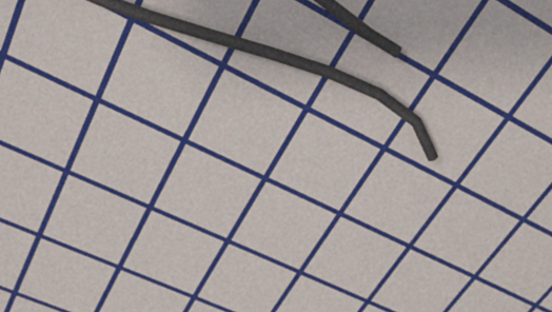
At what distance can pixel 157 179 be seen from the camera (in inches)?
9.36

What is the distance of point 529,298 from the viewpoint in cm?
25.6

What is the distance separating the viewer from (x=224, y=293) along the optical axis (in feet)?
0.866

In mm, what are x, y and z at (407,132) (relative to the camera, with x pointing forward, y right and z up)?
(221, 53, 10)

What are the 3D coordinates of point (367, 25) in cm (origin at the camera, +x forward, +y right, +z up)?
(19.9, 3.3, 4.7)

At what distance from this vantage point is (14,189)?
0.800 ft

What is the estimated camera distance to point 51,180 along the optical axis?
241 millimetres

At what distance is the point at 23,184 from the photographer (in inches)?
9.56

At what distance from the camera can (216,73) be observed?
21.5 cm

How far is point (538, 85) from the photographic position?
208 mm

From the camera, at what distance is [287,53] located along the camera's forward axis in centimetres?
20.6

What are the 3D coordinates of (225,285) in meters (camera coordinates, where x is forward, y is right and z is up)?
(0.262, -0.022, -0.058)
